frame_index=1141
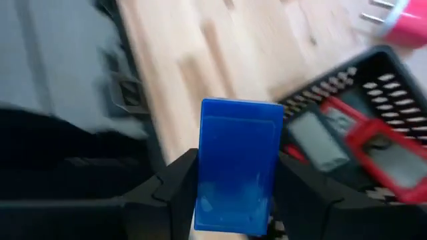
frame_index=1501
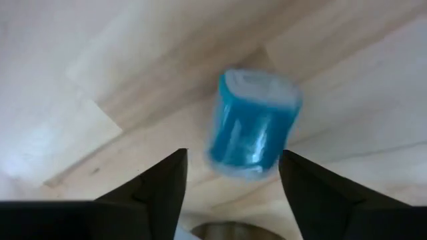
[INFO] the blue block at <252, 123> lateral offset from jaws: Right 0.4 centimeters.
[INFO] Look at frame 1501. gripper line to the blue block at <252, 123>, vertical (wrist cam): Up 2.6 centimeters.
